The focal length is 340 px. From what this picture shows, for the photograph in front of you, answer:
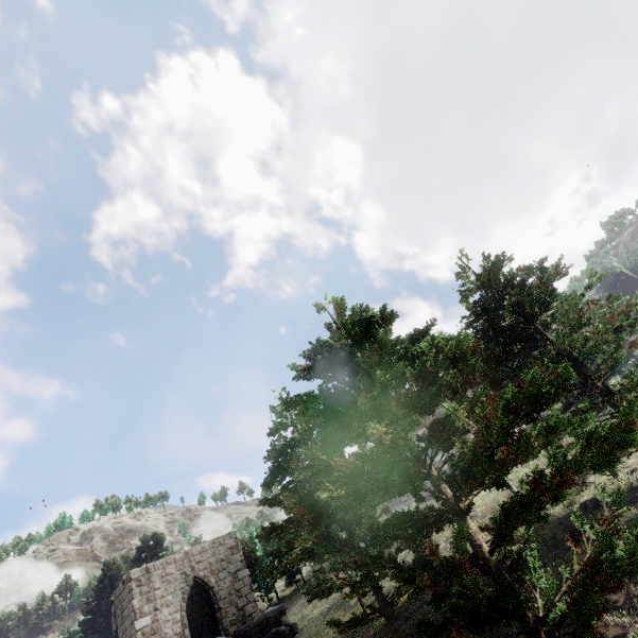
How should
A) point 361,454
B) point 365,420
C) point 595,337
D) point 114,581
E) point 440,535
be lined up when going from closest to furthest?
point 361,454
point 365,420
point 595,337
point 440,535
point 114,581

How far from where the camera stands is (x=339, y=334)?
6050 millimetres

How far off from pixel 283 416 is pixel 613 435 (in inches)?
498

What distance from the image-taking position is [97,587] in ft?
139

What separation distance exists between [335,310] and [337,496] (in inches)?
198

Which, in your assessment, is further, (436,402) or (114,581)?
(114,581)

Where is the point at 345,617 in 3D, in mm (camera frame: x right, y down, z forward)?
(1847, 20563, 23041)

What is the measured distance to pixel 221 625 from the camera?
17.2 m

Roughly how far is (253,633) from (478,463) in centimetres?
1776

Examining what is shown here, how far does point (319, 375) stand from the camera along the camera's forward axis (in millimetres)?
7682

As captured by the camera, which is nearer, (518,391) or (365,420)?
(365,420)

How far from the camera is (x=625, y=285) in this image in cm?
4723

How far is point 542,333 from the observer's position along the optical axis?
14222 millimetres

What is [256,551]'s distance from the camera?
52835 millimetres

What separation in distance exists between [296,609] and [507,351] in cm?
4115

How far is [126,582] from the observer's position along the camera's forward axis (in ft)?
55.3

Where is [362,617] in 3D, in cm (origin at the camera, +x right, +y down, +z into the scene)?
(149, 1020, 1144)

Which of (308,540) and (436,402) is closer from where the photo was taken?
(308,540)

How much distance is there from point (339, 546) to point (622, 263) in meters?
59.8

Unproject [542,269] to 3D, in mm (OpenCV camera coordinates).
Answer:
(8579, -1855, 13162)

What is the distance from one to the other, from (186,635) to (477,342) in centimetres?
2026

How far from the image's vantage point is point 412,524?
6.56m

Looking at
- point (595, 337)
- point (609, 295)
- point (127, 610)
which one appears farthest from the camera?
point (127, 610)
